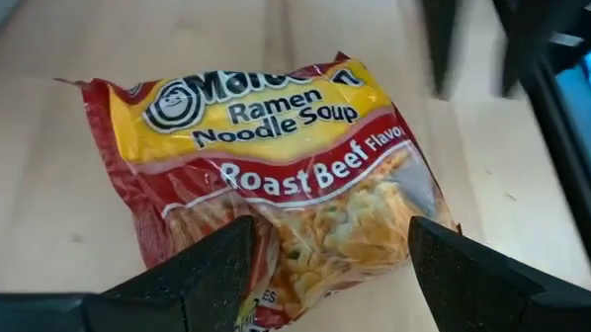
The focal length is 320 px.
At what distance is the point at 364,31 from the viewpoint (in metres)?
0.20

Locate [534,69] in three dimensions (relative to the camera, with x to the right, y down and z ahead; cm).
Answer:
(9.3, -3.8, 12.4)

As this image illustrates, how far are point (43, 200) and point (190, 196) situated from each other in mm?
63

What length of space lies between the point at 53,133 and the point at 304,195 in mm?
107

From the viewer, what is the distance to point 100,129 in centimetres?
11.3

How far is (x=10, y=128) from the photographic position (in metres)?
0.13

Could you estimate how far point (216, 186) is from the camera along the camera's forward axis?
0.355ft

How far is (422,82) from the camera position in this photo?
19.7 cm

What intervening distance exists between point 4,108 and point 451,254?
0.17 meters

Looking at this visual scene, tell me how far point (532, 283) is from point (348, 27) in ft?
0.58

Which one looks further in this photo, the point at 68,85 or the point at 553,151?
the point at 553,151

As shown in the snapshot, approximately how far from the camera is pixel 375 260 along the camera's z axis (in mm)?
113

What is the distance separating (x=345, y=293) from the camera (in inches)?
5.30

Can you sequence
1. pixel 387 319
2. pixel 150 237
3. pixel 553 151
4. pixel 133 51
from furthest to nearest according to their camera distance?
1. pixel 553 151
2. pixel 133 51
3. pixel 387 319
4. pixel 150 237

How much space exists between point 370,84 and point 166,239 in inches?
4.03

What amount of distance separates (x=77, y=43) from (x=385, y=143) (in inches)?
5.84

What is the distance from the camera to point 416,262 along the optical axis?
9.8 cm

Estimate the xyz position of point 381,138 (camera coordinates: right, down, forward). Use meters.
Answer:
(0.035, -0.011, 0.130)

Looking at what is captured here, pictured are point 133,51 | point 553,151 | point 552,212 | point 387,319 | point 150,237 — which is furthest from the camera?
point 553,151

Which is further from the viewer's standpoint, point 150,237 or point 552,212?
point 552,212

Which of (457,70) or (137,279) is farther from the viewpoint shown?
(457,70)

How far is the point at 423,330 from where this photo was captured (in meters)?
0.14

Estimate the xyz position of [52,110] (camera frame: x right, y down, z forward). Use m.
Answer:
(-0.103, -0.024, 0.136)
